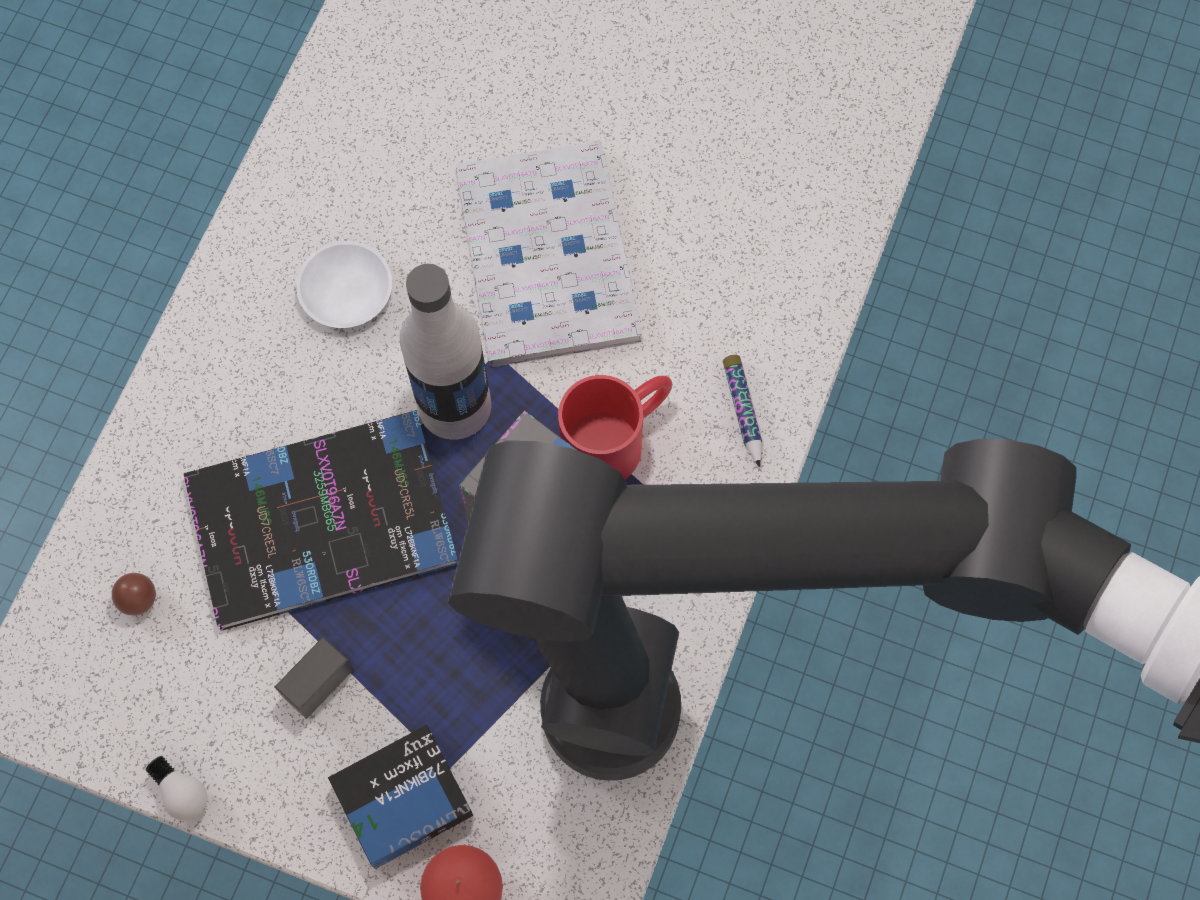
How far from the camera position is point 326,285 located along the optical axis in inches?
58.27

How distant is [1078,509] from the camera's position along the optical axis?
7.210 ft

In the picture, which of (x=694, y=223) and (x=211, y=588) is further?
(x=694, y=223)

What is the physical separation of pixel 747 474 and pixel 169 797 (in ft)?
1.680

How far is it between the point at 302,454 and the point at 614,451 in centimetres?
25.9

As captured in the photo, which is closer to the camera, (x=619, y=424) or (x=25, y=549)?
(x=619, y=424)

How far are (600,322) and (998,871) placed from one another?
957 millimetres

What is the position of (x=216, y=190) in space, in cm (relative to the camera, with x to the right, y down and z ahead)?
(-51.3, -34.7, 235.9)

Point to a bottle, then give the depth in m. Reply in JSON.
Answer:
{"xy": [444, 357], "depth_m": 1.293}

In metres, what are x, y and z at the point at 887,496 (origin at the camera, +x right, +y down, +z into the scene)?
(0.167, 0.027, 1.024)

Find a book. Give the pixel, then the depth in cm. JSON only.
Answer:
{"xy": [319, 520], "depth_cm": 139.8}

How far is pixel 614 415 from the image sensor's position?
4.718ft

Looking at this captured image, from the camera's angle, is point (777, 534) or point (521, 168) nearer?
point (777, 534)

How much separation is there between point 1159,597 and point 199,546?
0.741 metres

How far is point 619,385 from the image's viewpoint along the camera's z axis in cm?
137.4

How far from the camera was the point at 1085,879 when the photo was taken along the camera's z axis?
6.699 ft

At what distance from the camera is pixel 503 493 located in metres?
0.948

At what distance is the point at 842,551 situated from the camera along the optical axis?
100.3 centimetres

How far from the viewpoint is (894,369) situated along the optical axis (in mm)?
2264
